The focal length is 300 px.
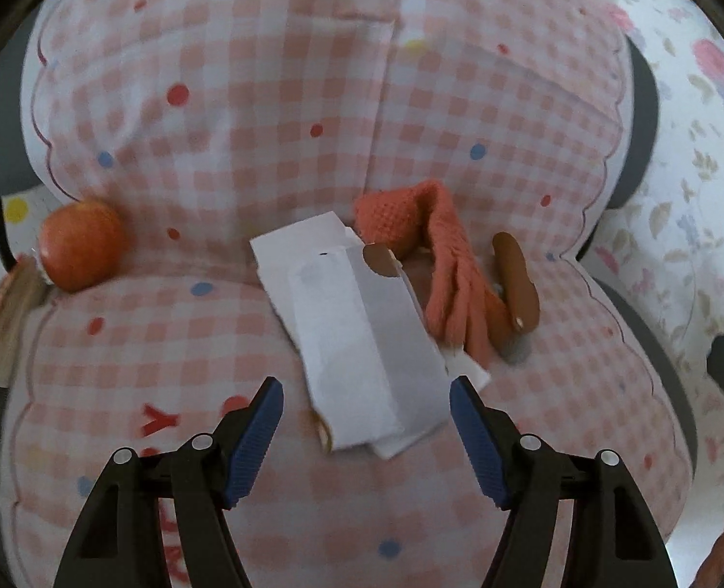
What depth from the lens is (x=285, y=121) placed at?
16.0 cm

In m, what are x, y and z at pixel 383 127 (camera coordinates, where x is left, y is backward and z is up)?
(-0.015, -0.186, 0.117)

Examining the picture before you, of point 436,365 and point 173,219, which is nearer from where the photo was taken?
point 436,365

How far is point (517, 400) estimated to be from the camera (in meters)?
0.16

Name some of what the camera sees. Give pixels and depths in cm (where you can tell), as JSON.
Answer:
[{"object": "orange knitted cloth", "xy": [441, 249], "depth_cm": 18.0}, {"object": "pink checked chair seat", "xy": [219, 345], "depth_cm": 14.5}, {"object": "book", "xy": [6, 316]}, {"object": "apple", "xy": [79, 244]}, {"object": "torn white paper wrapper", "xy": [359, 336], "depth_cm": 15.5}]

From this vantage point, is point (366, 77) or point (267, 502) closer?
point (267, 502)

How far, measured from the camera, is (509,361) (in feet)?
0.60

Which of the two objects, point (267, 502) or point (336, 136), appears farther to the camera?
point (336, 136)

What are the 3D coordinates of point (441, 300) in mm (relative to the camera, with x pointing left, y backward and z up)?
(-44, -162, -4)

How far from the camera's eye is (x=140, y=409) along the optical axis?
111 millimetres

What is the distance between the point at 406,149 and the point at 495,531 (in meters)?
0.25

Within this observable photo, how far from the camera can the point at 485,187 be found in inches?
9.45

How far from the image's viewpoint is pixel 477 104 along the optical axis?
0.18 meters

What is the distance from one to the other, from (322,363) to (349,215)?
0.437 ft

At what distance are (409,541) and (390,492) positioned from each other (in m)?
0.03

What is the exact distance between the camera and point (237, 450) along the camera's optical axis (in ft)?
0.23

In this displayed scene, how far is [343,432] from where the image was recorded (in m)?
0.12

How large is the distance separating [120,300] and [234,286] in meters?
0.09
